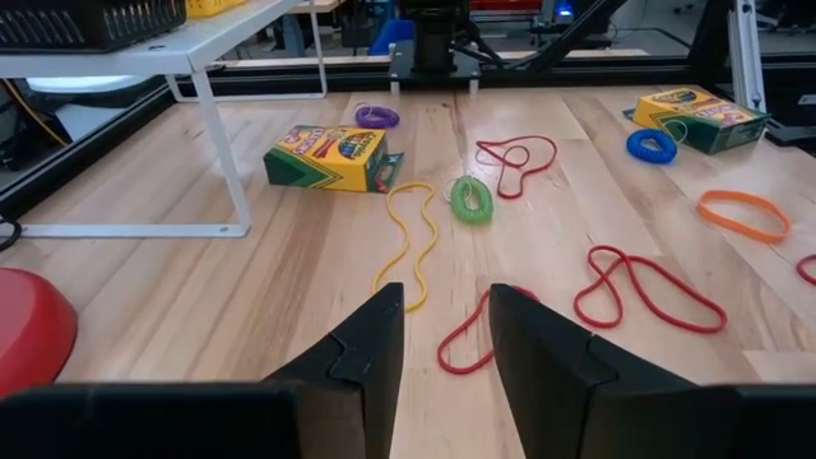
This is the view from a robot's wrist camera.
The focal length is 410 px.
Question: depth of the crayon box
Answer: 36.4 cm

Question: What's the end-to-end length of the crayon box?
Answer: 11.8 cm

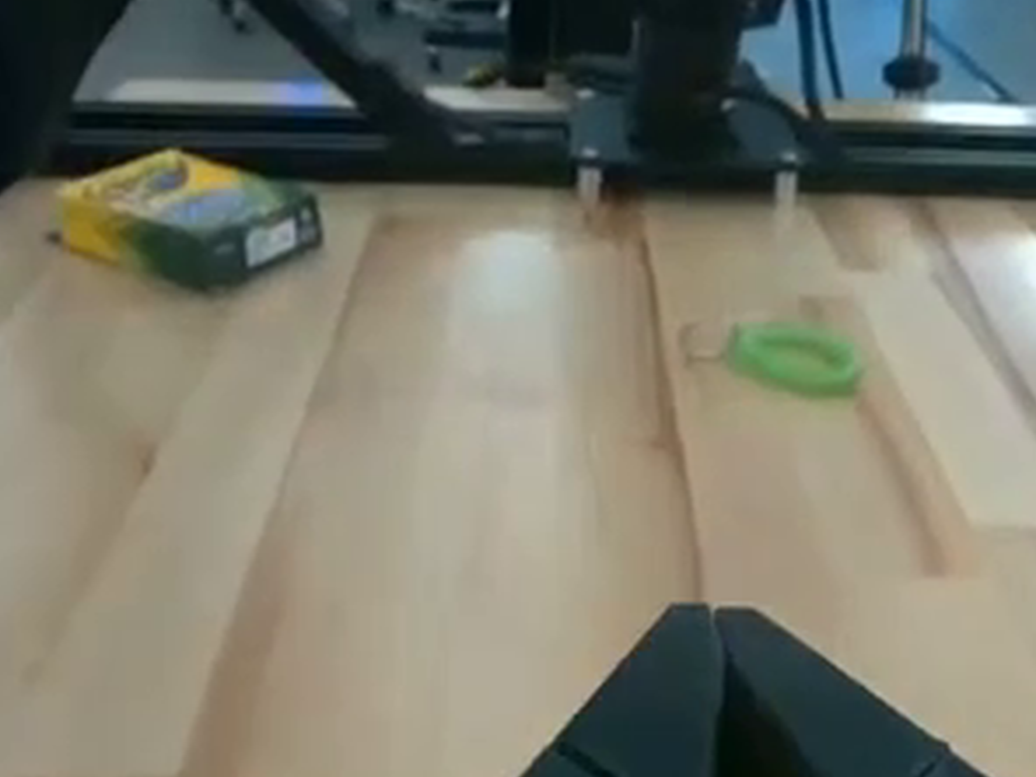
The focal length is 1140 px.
Question: depth of the yellow-and-green crayon box
Answer: 50.6 cm

Question: What's the end-to-end length of the yellow-and-green crayon box?
Answer: 11.1 cm

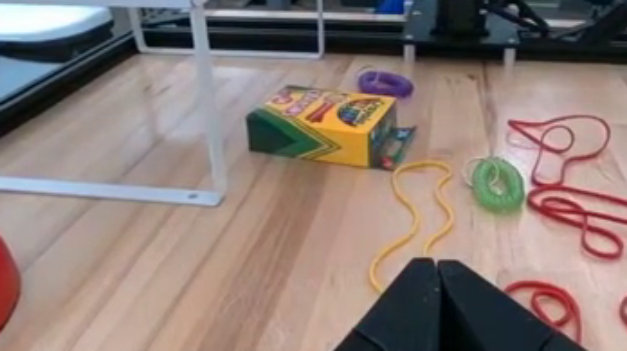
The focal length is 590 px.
Question: depth of the crayon box
Answer: 41.6 cm

